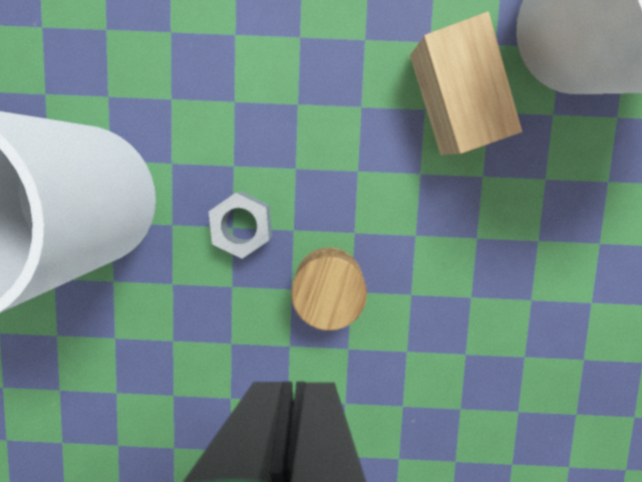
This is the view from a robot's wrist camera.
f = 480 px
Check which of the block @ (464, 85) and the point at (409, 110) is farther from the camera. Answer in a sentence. Checking the block @ (464, 85) against the point at (409, 110), the farther from the camera turns out to be the point at (409, 110).
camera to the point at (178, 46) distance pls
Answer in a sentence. The estimated depth of the point at (178, 46) from the camera is 21.4 centimetres.
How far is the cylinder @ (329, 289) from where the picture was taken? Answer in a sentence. The image puts the cylinder @ (329, 289) at a depth of 20.5 centimetres.
